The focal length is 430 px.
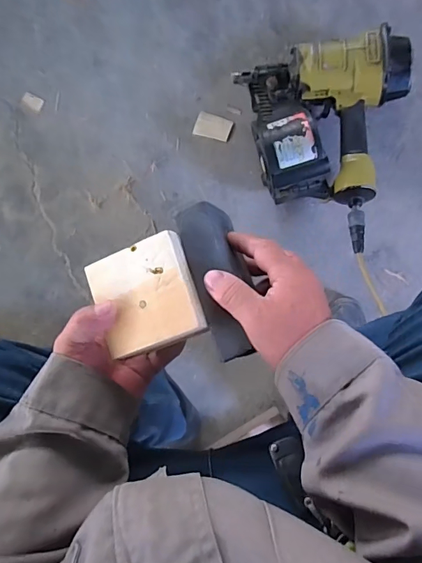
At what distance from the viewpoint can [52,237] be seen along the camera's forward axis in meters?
0.90

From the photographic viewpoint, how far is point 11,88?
1.00 metres

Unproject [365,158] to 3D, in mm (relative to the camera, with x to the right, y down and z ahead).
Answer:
(265, -208, 745)

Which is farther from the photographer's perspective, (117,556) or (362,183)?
(362,183)

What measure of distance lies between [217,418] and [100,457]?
43.8 centimetres

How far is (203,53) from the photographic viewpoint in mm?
925

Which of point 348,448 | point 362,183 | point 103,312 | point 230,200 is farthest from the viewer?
point 230,200

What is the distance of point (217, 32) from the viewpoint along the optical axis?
931 mm

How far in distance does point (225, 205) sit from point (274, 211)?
96 millimetres

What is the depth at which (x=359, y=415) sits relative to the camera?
300 mm

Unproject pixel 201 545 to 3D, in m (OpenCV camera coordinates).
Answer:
(-0.005, 0.146, 0.229)

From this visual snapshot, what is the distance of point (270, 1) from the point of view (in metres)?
0.93

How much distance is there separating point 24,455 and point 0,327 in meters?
0.60

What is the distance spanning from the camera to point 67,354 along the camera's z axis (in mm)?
391

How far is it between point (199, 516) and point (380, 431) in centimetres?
14.0

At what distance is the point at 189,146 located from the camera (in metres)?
0.90

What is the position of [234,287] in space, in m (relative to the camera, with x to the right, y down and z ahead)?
(0.020, 0.006, 0.360)

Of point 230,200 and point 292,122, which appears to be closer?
point 292,122

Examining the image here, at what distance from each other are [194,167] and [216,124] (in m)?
0.09

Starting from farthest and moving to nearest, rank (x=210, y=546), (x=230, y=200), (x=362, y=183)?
(x=230, y=200), (x=362, y=183), (x=210, y=546)

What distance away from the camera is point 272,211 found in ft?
2.75

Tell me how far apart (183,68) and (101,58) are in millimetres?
180

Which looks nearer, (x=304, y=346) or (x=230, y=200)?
(x=304, y=346)
